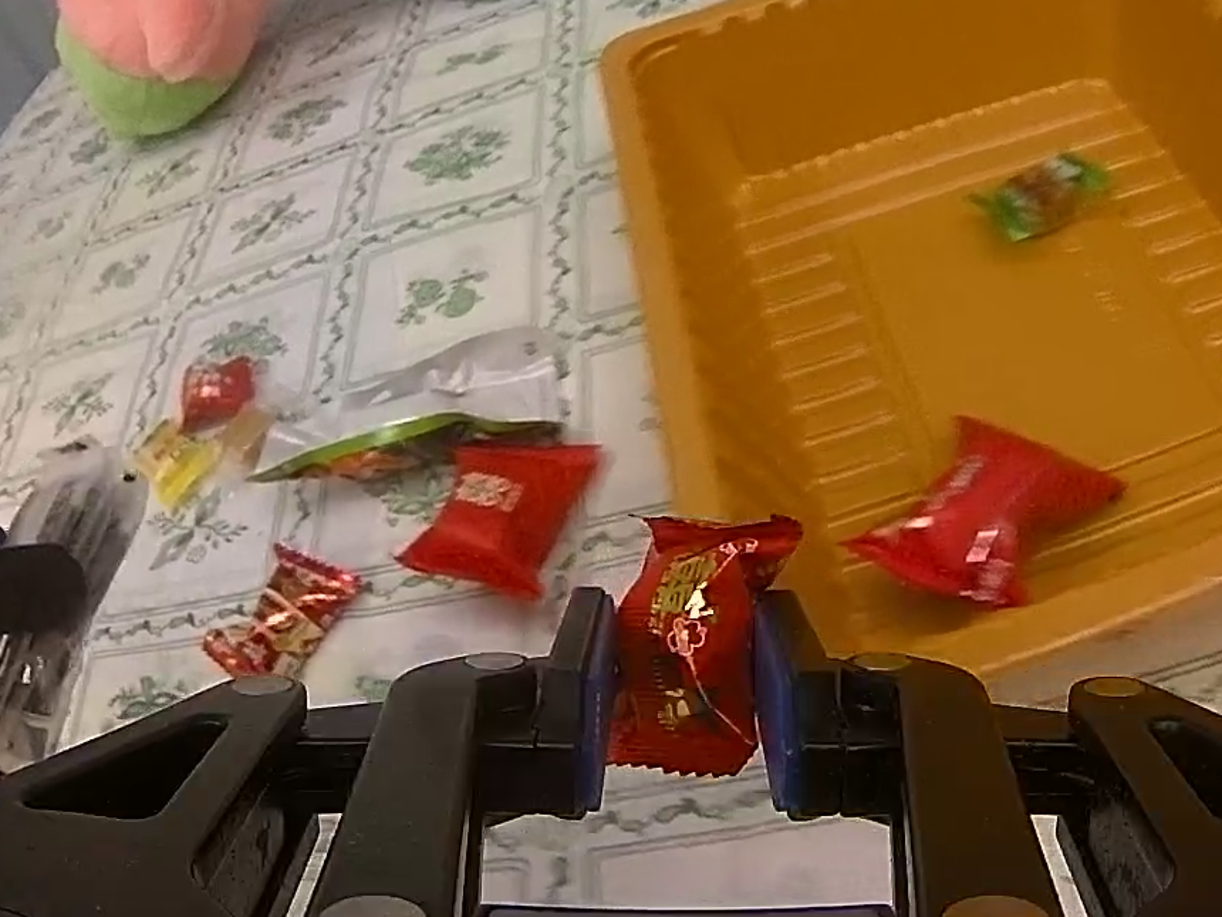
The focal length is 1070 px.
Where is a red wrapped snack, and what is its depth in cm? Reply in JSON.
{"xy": [694, 644], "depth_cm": 12.9}
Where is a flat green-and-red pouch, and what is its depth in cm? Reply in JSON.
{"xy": [402, 445], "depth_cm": 34.5}
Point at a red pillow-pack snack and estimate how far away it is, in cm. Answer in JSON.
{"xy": [985, 516], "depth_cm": 24.7}
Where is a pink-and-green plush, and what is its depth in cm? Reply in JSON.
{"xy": [161, 19], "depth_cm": 50.9}
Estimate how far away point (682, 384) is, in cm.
26.2
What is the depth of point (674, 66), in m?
0.38
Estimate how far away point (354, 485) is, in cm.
36.6
